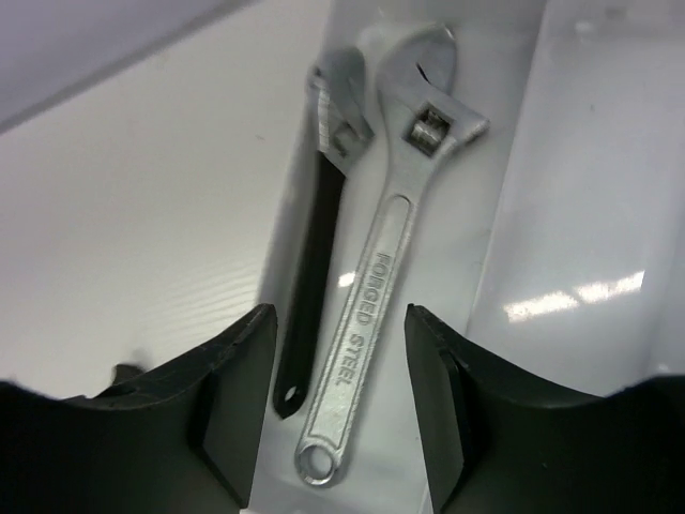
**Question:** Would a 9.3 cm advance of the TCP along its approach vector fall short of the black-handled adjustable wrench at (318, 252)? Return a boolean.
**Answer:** False

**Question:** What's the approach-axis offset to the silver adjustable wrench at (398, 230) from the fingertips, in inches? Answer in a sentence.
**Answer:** For the fingertips to be even with the silver adjustable wrench at (398, 230), the arm must advance 2.8 in.

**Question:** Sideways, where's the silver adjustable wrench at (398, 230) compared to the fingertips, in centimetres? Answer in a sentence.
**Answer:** The off-center distance of the silver adjustable wrench at (398, 230) from the gripper centerline is 3.0 cm to the right.

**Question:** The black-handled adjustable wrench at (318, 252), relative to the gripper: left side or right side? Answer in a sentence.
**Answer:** With respect to the fingers, the black-handled adjustable wrench at (318, 252) is located on the left.

